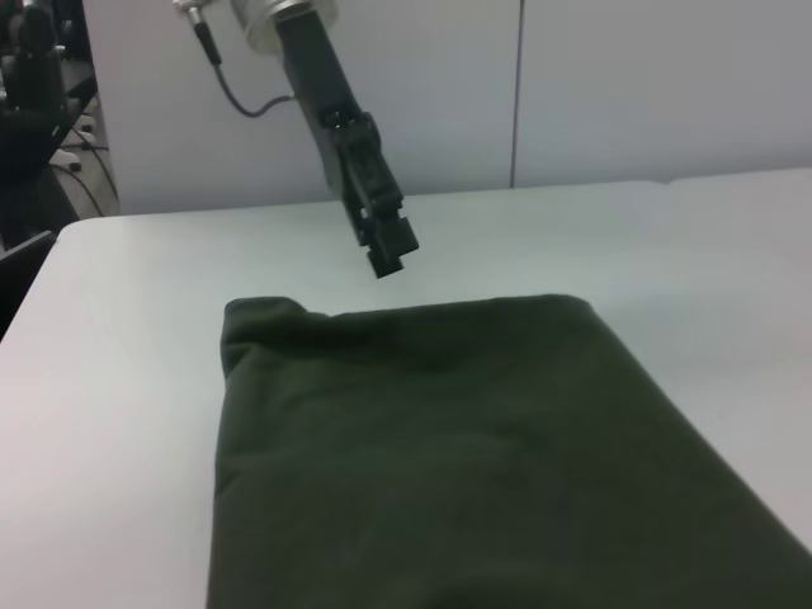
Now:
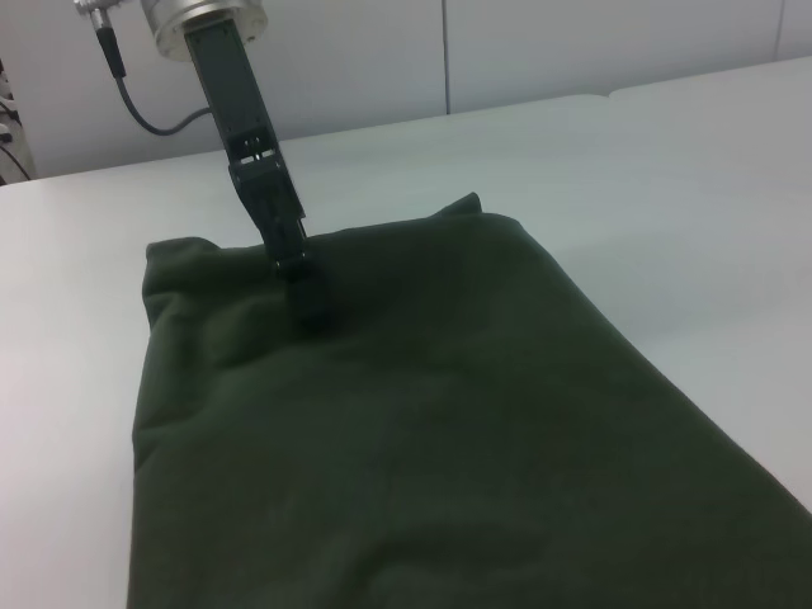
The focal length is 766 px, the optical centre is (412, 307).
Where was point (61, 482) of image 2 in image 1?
[144, 506]
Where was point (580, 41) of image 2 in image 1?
[645, 130]
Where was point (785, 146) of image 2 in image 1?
out of view
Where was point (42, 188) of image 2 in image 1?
[127, 225]
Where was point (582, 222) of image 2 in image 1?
[644, 305]
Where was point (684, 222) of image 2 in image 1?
[745, 315]
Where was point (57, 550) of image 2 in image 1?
[139, 570]
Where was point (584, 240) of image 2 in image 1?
[646, 322]
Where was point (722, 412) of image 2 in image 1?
[783, 505]
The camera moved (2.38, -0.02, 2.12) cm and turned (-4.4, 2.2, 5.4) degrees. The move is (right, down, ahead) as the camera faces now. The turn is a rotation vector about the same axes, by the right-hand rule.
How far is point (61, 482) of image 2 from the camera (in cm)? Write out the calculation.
Match in image 1: (144, 506)
Lens distortion: small
With the camera's turn undone = (144, 506) rotated by (4.4, -2.2, -5.4) degrees = (133, 472)
Disparity in x = 133 - 61 = 72 px
Pixels from centre = 133 - 412 = -279 px
Depth = (focal length × move right - pixels from centre × move ahead) / disparity = (766 × 2.38 - (-279) × 2.12) / 72 = (1823.08 - (-591.48)) / 72 = 2414.56 / 72 = 33.5 cm
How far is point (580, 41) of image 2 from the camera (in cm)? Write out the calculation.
Match in image 1: (645, 130)
Lens distortion: small
With the camera's turn undone = (645, 130) rotated by (4.4, -2.2, -5.4) degrees = (597, 49)
Disparity in x = 597 - 580 = 17 px
Pixels from centre = 597 - 412 = 185 px
Depth = (focal length × move right - pixels from centre × move ahead) / disparity = (766 × 2.38 - 185 × 2.12) / 17 = (1823.08 - 392.2) / 17 = 1430.88 / 17 = 84.2 cm
